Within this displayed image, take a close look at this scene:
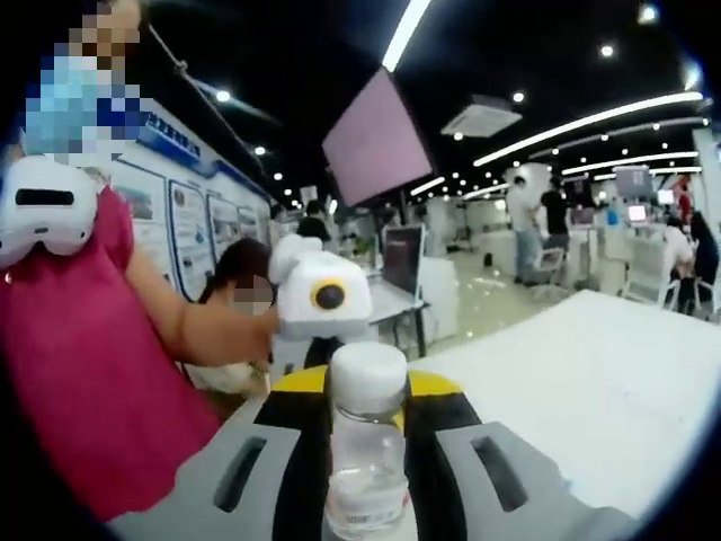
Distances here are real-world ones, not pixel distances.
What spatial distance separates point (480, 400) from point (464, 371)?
0.422 ft

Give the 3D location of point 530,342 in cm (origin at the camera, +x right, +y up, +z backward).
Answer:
(50.7, -23.3, -58.4)

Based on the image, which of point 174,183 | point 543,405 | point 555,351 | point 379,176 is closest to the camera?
point 543,405

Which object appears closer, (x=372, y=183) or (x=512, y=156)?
(x=372, y=183)

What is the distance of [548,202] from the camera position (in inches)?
90.37

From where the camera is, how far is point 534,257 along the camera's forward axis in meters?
2.686

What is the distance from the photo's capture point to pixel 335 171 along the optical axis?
1.026 metres

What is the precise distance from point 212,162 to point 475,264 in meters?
5.083

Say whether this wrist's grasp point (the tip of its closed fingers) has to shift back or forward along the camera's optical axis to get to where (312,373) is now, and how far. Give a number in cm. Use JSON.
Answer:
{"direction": "back", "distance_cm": 2.8}

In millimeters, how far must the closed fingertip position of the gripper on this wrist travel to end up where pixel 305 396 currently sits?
57

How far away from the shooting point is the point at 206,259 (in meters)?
2.074

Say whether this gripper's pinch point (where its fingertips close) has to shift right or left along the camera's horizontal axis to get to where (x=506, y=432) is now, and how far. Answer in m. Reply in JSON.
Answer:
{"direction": "right", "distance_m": 0.032}

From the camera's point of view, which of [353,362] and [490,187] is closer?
[353,362]

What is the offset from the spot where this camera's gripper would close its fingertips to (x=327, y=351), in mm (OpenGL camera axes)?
(-45, -21, -77)

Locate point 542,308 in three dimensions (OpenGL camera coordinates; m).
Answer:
(2.091, -0.494, -2.233)

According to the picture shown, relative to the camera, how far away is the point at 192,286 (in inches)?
67.57

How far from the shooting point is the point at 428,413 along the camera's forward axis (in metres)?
0.071

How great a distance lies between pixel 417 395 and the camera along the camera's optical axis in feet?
0.271

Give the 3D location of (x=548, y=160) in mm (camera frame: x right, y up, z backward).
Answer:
(4118, 2384, -3828)

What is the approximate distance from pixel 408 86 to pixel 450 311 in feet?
8.629

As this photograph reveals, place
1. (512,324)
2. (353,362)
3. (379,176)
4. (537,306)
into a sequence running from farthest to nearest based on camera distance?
1. (537,306)
2. (512,324)
3. (379,176)
4. (353,362)

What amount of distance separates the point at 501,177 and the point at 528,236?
8.092 ft

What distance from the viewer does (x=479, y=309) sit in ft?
9.033

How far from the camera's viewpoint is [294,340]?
0.185 meters

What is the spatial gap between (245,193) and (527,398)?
170.04 inches

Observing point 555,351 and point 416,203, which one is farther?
point 416,203

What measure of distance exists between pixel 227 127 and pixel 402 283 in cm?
298.8
